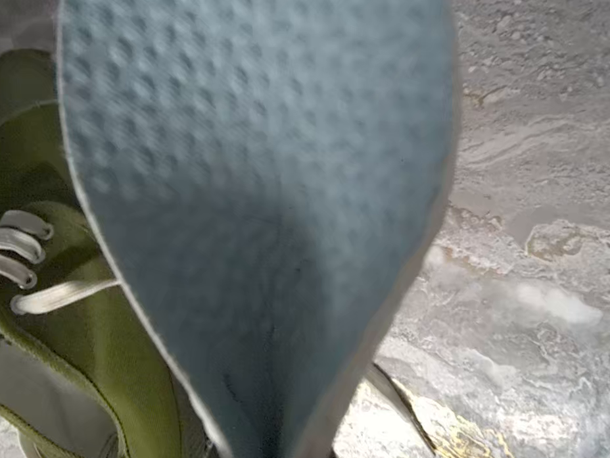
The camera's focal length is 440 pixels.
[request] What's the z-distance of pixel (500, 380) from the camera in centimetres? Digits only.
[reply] 21.9
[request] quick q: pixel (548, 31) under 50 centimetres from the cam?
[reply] Yes.
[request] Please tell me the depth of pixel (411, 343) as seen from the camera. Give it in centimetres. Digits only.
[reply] 22.9
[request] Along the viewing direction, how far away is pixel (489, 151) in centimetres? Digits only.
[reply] 20.9
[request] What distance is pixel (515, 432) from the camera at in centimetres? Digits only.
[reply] 22.0
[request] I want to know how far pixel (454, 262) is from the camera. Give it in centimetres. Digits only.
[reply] 21.9
